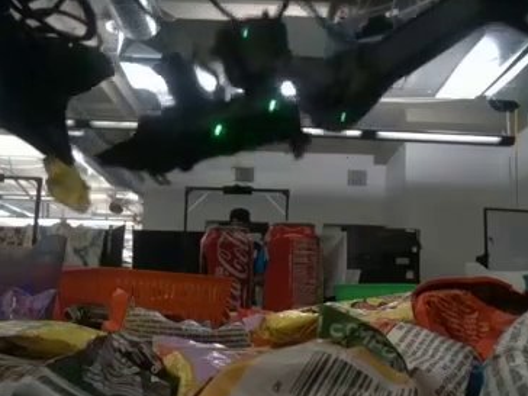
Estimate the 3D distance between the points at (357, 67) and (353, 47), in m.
0.02
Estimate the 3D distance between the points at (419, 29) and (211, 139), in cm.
22.8
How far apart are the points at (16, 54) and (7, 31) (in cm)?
2.0
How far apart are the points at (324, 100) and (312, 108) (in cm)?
1.3
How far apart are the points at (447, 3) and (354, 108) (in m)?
0.13
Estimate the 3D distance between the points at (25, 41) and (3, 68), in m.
0.04
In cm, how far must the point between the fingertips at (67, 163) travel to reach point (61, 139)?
3.1
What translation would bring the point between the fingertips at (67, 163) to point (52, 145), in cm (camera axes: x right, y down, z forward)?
-0.2, -1.3, -3.1
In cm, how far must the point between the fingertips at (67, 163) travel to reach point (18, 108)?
7.4
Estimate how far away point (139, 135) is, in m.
0.42
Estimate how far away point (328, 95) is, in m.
0.45
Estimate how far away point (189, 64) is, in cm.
45.1
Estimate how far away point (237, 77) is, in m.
0.50
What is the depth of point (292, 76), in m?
0.46
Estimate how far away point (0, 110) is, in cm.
48.8
